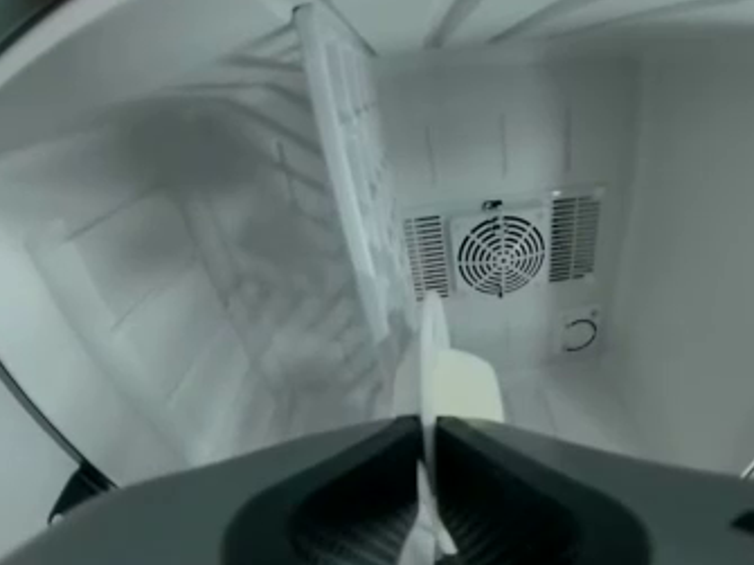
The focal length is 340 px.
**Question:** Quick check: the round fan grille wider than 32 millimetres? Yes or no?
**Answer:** Yes.

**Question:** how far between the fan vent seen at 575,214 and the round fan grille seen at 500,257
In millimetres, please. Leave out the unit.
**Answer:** 79

